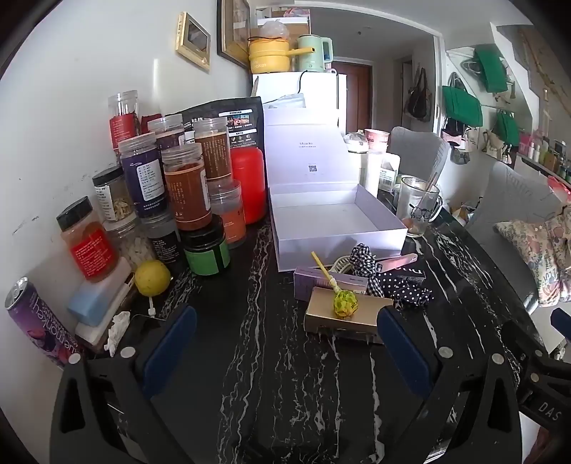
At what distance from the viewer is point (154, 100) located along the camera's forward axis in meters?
0.35

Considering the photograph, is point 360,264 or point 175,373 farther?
point 360,264

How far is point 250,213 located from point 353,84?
4002mm

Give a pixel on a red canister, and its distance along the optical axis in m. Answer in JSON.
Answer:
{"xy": [250, 185], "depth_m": 0.419}

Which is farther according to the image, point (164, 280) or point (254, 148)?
point (254, 148)

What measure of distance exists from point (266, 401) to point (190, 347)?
11.4cm

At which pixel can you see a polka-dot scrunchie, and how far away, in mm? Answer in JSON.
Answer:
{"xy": [407, 291], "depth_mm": 267}

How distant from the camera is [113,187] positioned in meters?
0.25

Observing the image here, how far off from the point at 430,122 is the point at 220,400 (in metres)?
2.45

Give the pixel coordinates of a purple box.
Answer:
(321, 282)

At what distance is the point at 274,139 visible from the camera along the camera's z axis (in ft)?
1.79

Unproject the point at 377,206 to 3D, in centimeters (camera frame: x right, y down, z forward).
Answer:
(19.6, -7.3, 42.9)

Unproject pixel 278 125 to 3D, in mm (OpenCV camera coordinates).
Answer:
(-18, -336, 570)

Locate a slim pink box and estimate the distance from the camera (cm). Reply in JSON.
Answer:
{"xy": [400, 262], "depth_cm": 30.2}

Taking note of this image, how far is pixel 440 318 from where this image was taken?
0.24 m

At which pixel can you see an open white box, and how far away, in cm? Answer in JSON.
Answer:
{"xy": [335, 213], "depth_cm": 49.0}

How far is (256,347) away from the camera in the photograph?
0.23 metres

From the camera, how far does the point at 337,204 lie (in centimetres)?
53.2

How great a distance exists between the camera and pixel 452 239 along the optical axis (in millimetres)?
399

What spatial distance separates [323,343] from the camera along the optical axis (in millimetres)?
235

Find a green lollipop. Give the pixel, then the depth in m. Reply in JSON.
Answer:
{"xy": [344, 305], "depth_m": 0.208}

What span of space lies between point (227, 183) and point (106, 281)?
252 mm
